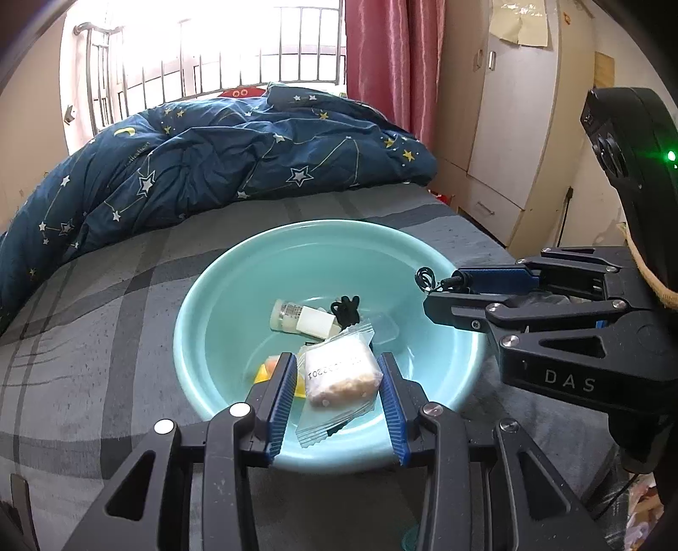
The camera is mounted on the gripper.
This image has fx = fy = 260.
**Question:** The spot at <431, 416> and the spot at <408, 197>: how much farther off is the second one?
**Answer:** 48.3 centimeters

**Question:** Say which is nearer to the lens: the spot at <530, 253> or the spot at <334, 482>.
**Answer:** the spot at <334, 482>

**Question:** Is distance camera to the spot at <326, 318> smaller than 14 centimeters? Answer yes or no.
**Answer:** no

**Question:** What is the depth value of the spot at <352, 192>?
**Answer:** 58.1 centimeters

**Question:** How much distance separates the camera from the spot at <531, 178>?
**Answer:** 71.1 centimeters

